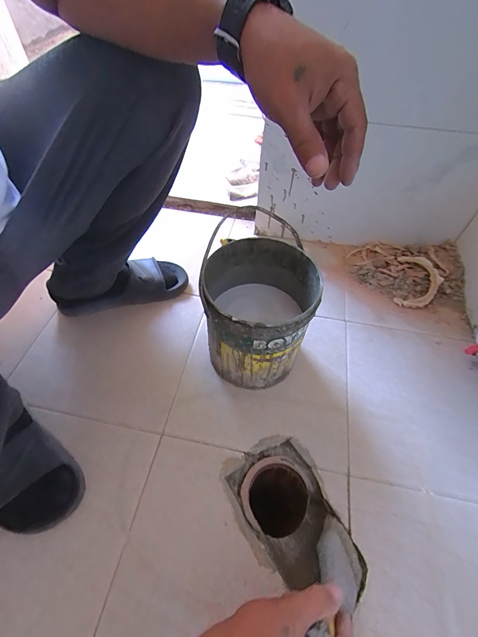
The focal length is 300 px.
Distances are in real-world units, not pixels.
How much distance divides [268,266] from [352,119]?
28.2cm

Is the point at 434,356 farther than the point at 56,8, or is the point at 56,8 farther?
the point at 434,356

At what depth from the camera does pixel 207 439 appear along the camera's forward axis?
490 millimetres

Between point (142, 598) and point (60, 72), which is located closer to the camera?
point (60, 72)

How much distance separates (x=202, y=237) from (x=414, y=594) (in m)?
0.852

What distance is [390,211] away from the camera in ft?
2.422

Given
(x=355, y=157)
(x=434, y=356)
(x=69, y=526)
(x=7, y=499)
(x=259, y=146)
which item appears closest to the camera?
(x=355, y=157)

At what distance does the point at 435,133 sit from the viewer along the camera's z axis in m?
0.588

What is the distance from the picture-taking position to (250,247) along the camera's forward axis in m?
0.499

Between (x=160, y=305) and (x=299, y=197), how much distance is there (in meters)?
0.414

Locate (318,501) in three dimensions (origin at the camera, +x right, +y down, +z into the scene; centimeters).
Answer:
(12.3, 28.4, 47.0)

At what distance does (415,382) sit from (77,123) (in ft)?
2.153

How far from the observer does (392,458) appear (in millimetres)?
486

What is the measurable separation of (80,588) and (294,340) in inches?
16.60

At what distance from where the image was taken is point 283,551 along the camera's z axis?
455 mm

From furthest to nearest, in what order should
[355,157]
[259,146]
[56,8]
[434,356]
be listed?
1. [259,146]
2. [434,356]
3. [56,8]
4. [355,157]

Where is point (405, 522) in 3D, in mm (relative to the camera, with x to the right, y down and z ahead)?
(240, 295, 439)

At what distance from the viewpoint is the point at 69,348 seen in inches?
23.41

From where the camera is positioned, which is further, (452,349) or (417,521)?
(452,349)

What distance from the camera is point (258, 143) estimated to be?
1.103 metres

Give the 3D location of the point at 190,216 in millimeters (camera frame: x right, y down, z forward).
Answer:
(-142, -301, 895)

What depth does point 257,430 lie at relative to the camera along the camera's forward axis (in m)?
0.502

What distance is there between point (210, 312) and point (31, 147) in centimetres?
27.8
